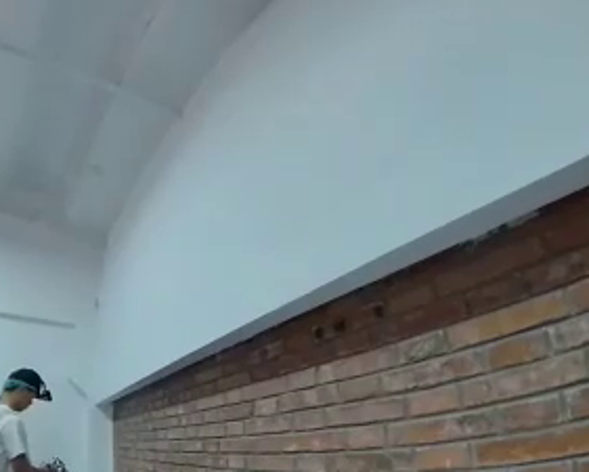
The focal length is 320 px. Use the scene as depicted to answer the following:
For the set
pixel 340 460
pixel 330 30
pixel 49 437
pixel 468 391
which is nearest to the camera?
pixel 468 391

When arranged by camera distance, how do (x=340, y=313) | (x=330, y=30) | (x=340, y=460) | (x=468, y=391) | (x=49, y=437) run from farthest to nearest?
(x=49, y=437), (x=330, y=30), (x=340, y=313), (x=340, y=460), (x=468, y=391)

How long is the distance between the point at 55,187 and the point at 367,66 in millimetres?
2861

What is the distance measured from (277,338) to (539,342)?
72.4 cm

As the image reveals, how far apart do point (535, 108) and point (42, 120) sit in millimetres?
2816

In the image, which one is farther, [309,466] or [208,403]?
[208,403]

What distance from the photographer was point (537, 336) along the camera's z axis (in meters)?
0.482

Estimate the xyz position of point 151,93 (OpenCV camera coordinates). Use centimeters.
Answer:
(-94.0, -100.9, 207.0)

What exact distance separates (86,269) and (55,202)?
2.381 feet

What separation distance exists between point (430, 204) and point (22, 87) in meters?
2.641

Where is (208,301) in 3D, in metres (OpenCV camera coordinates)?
(-0.306, 0.223, 1.086)

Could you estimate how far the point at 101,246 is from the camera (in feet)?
10.087

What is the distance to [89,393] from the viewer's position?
2169 mm

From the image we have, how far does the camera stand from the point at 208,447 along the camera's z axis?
1.036m

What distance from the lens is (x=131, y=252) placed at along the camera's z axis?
7.039 ft

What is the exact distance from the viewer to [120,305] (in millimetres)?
2031

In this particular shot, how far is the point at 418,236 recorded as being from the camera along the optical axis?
585 mm

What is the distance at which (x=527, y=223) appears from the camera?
573 millimetres

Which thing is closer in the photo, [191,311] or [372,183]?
[372,183]

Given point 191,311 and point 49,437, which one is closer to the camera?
point 191,311

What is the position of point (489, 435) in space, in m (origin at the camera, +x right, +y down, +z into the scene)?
(0.375, 0.346, 0.461)

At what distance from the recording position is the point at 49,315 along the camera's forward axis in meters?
2.366

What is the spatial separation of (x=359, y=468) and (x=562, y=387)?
0.476 metres
